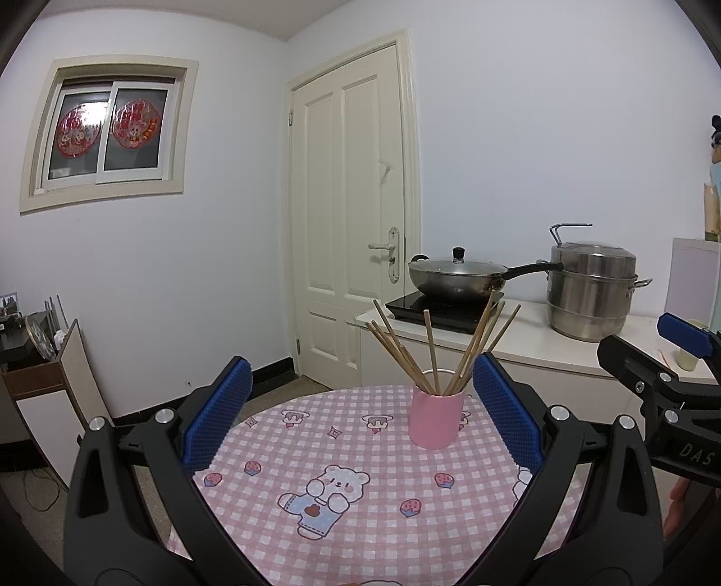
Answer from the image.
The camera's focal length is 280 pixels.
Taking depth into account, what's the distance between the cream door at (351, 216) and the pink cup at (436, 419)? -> approximately 3.9 feet
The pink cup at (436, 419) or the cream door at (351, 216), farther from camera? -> the cream door
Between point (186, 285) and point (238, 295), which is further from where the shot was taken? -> point (238, 295)
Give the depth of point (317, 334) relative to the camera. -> approximately 5.7 feet
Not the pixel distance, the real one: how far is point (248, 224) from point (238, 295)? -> approximately 1.5 feet
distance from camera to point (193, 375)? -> approximately 4.5 feet
